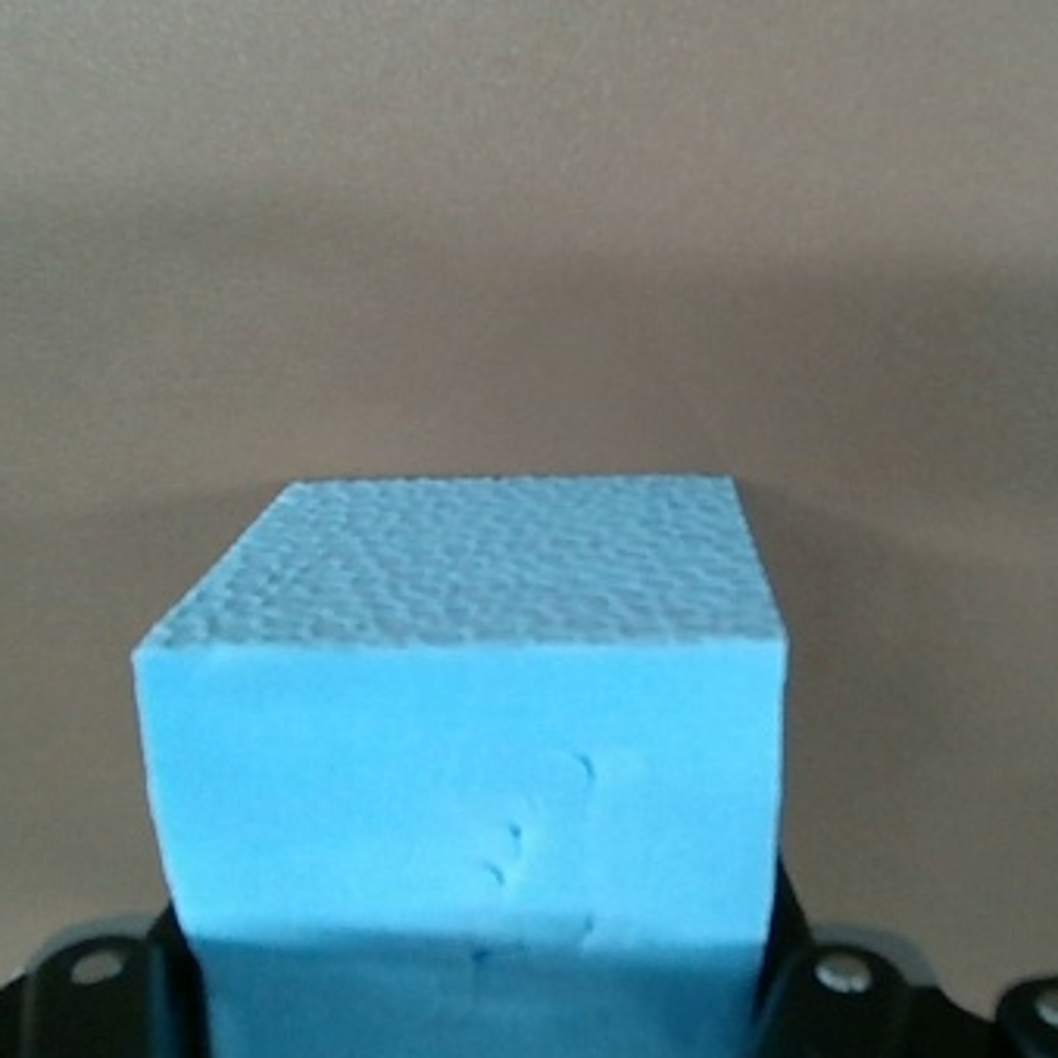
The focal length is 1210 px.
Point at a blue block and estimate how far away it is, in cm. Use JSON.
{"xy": [463, 719], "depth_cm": 11.0}
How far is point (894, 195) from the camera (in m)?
0.151
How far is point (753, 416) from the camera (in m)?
0.160
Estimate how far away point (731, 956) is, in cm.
11.6
